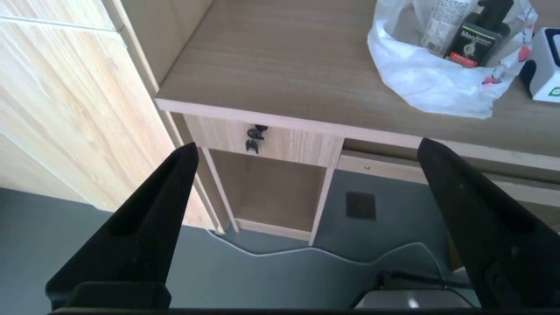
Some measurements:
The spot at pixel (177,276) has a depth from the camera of 1.01m.
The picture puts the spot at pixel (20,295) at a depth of 0.97m.
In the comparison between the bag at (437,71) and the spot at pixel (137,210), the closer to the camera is the spot at pixel (137,210).
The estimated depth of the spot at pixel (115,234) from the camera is 0.08m.
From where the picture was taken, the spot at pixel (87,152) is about 0.69m away.
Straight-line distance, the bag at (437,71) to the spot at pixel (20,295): 1.35m.
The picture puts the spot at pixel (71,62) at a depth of 0.45m.
